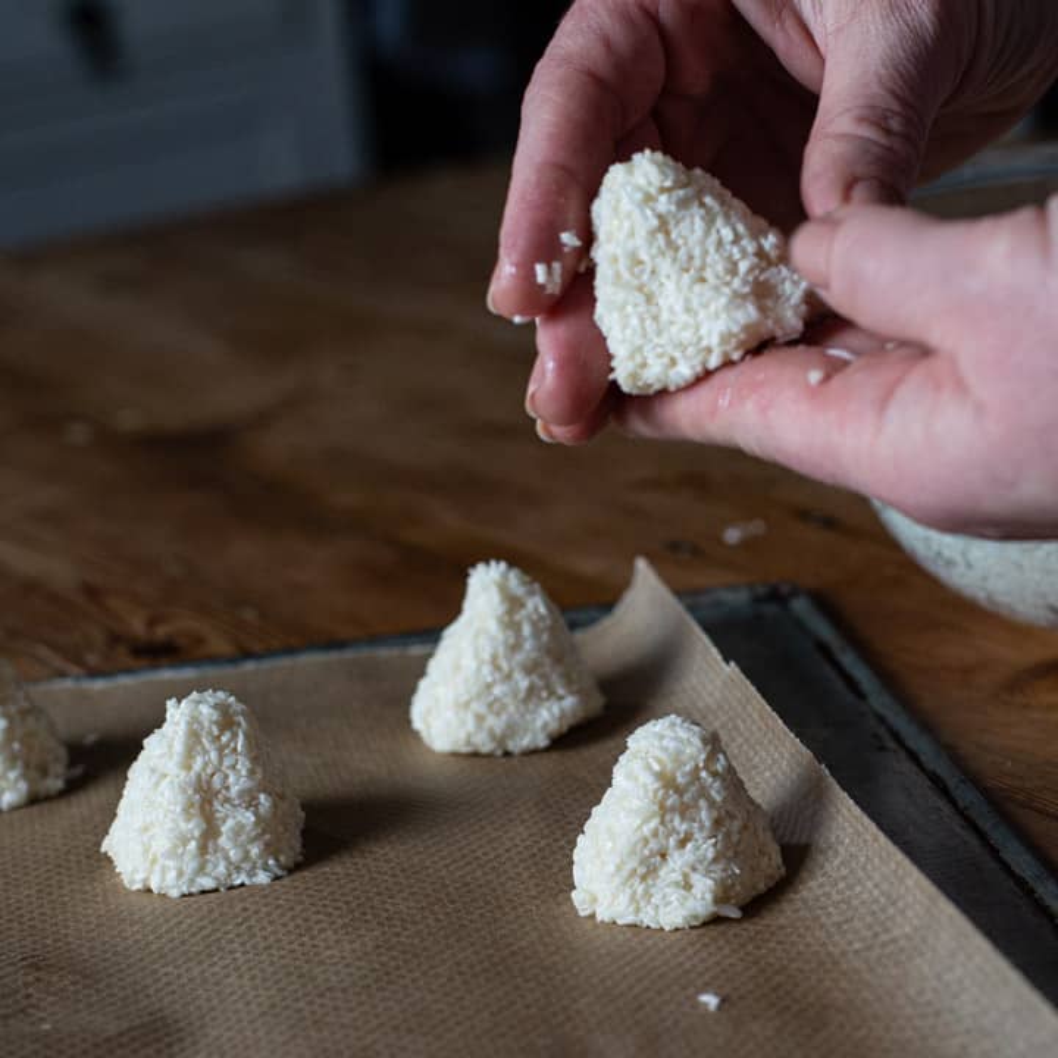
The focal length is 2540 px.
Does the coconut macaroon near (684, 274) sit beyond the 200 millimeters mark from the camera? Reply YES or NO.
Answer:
YES
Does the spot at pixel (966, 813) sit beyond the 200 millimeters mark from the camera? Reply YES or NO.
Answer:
YES
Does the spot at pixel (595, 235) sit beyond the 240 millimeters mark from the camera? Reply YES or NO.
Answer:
YES
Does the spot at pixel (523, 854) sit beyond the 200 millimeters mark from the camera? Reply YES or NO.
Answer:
YES
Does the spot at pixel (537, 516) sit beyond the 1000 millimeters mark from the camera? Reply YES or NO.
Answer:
NO
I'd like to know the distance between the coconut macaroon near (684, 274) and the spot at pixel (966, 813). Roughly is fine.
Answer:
approx. 119 millimeters
